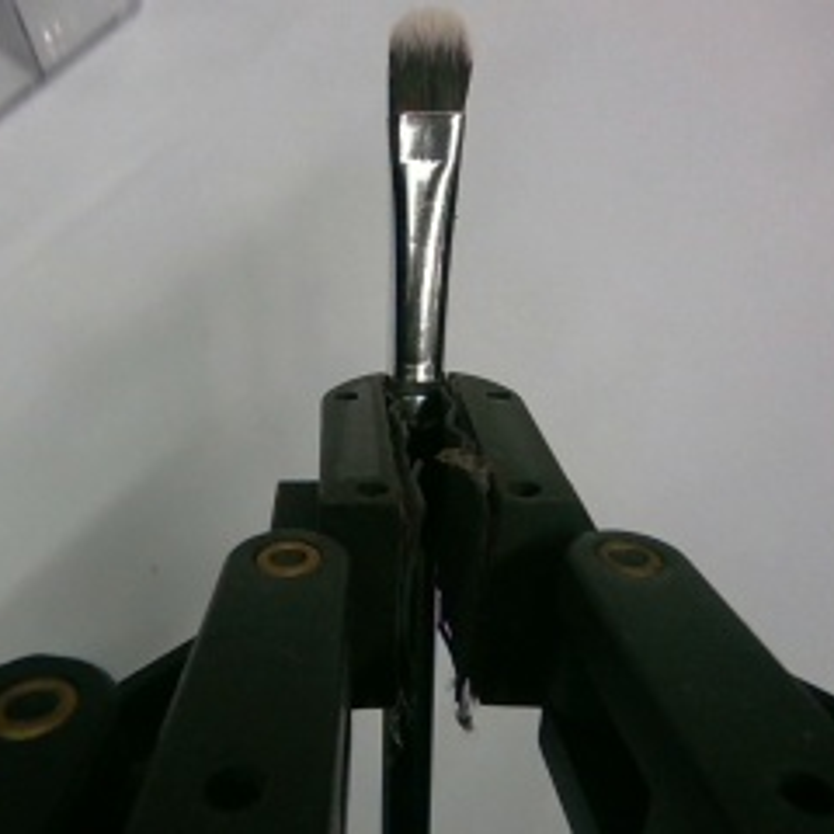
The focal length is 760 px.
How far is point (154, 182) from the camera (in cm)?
21.6
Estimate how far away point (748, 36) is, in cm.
24.9
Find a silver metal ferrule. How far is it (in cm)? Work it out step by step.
Location: (429, 130)
Endpoints: (427, 112), (427, 397)
Size in pixels = 397 - 112 = 285 px
True size ~ 3.3 cm
Distance from the camera = focal length * true size / size in pixels = 760 * 3.3 / 285 = 8.8 cm
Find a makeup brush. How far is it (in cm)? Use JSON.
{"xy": [429, 36], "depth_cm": 8.4}
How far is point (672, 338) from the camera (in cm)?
21.5
